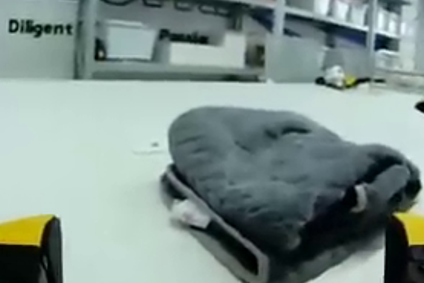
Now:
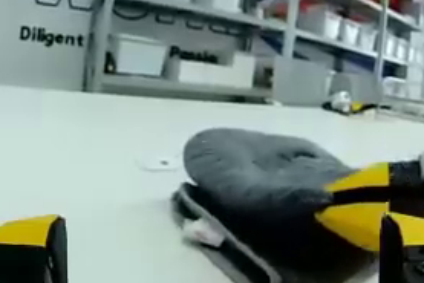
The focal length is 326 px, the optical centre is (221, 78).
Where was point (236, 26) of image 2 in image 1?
[225, 6]
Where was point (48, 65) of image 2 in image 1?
[38, 56]
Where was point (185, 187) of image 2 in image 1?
[171, 168]
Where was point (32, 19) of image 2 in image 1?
[20, 11]
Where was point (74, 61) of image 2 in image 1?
[64, 51]
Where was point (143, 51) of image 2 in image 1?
[132, 35]
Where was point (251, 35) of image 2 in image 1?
[241, 14]
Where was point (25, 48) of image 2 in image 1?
[14, 40]
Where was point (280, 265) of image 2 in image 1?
[268, 246]
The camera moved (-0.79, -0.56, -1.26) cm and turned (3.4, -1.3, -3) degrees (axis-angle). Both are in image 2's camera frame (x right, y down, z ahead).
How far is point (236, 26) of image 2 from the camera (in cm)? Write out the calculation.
Match in image 1: (225, 6)
Lens distortion: small
Without the rotation = (225, 6) rotated by (-3.4, 1.3, 3) degrees = (236, 26)
Parallax in x = 236 - 236 = 0 px, too small to triangulate
Estimated depth ≈ 312.5 cm
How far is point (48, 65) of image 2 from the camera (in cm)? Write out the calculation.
Match in image 1: (38, 56)
Lens distortion: too large to triangulate
Estimated depth ≈ 229.1 cm
